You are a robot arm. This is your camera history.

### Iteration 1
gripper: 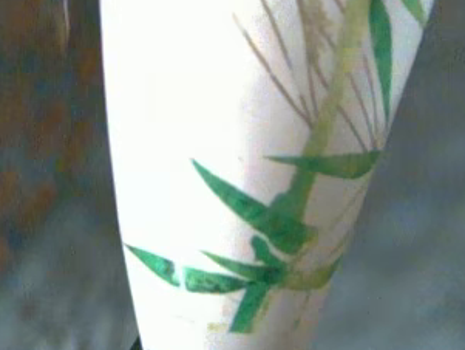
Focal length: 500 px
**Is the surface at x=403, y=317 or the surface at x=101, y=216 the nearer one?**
Should be the surface at x=403, y=317.

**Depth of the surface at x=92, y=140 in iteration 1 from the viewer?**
Close to 23 centimeters.

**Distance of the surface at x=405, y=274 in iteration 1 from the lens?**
Close to 21 centimeters.


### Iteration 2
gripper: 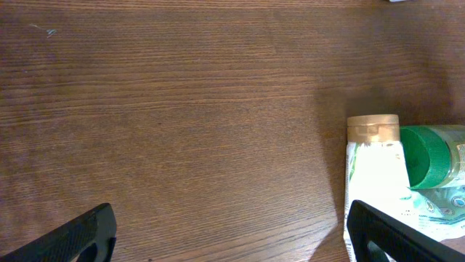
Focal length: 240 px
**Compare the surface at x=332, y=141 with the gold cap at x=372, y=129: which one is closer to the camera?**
I'd say the gold cap at x=372, y=129.

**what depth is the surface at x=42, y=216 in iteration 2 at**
Its depth is about 21 centimeters.


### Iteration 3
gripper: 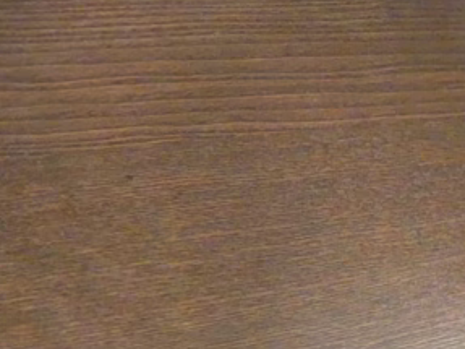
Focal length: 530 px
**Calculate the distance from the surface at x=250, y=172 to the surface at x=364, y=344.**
10 centimeters or so.

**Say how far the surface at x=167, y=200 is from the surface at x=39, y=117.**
7 centimeters


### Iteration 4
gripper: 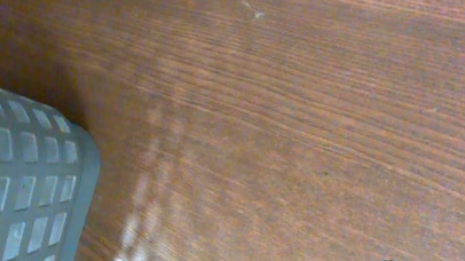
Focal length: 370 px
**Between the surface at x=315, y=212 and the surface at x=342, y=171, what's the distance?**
My estimate is 4 centimeters.

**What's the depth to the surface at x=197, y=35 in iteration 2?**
The depth is 25 centimeters.

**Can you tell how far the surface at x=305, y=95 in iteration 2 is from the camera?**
It's 27 centimeters away.


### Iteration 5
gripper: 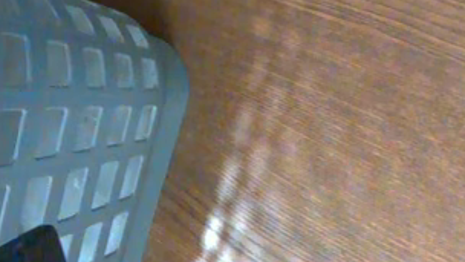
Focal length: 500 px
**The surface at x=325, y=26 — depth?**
It's roughly 30 centimeters from the lens.

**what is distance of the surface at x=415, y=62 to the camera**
The surface at x=415, y=62 sits about 27 centimeters away.

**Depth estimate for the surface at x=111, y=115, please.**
The depth is 28 centimeters.

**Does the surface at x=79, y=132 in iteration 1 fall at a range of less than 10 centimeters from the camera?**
No.

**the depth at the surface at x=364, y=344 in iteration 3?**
About 24 centimeters.

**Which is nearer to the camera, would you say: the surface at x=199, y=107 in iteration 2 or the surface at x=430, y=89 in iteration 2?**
That's the surface at x=199, y=107 in iteration 2.

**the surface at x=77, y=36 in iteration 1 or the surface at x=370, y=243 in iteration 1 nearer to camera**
The surface at x=77, y=36 in iteration 1 is nearer the lens.

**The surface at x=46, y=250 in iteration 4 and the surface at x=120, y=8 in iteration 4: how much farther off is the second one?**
The surface at x=120, y=8 in iteration 4 is 7 centimeters farther back.

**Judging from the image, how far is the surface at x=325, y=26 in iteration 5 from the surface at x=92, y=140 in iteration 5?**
Somewhere around 15 centimeters.

